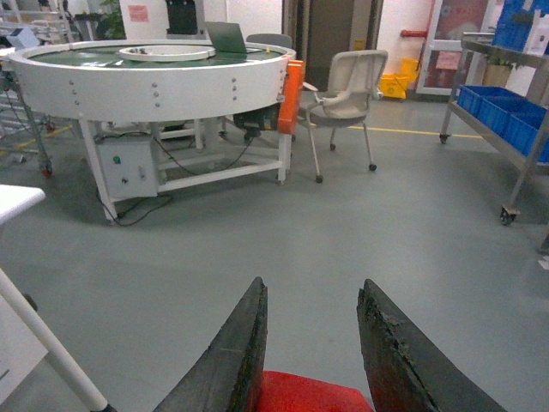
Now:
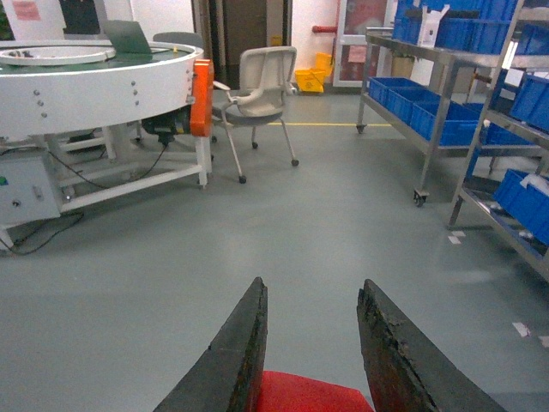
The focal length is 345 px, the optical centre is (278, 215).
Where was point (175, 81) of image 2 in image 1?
[269, 80]
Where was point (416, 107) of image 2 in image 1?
[514, 119]
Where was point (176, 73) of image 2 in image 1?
[270, 72]
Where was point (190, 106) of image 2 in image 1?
[279, 104]
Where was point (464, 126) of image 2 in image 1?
out of view
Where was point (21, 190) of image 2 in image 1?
[129, 170]
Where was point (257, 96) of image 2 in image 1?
[344, 98]
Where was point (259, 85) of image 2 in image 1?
[347, 87]
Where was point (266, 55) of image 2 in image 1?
[357, 58]
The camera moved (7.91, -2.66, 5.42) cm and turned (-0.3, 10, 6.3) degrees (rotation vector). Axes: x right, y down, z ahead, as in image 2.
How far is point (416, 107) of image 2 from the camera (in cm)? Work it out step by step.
Match in image 1: (514, 119)
Lens distortion: small
Corrected for the turn = (514, 119) rotated by (0.3, -10, -6.3) degrees = (424, 106)
Disparity in x = 424 - 416 = 8 px, too small to triangulate
Estimated depth ≈ 226.1 cm
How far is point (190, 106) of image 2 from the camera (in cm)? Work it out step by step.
Match in image 1: (279, 104)
Lens distortion: small
Corrected for the turn = (279, 104) rotated by (0.3, -10, -6.3) degrees = (206, 104)
Disparity in x = 206 - 190 = 16 px
Pixels from centre = 206 - 278 = -72 px
Depth = (focal length × move right - pixels from centre × move ahead) / disparity = (345 × 7.91 - (-72) × 5.42) / 16 = (2728.95 - (-390.24)) / 16 = 3119.19 / 16 = 194.9 cm
